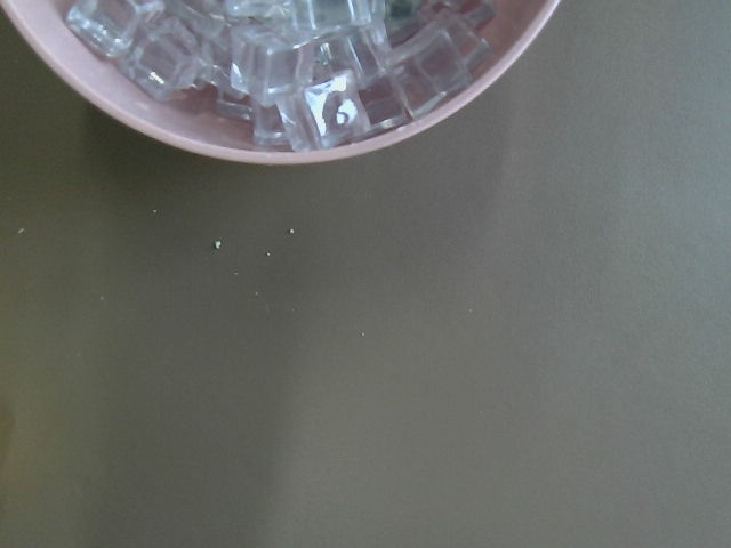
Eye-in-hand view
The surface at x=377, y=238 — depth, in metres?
0.261 metres
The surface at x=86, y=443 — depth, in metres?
0.271 metres
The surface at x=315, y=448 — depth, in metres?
0.268 metres
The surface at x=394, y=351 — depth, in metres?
0.265 metres
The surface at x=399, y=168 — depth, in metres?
0.259 metres
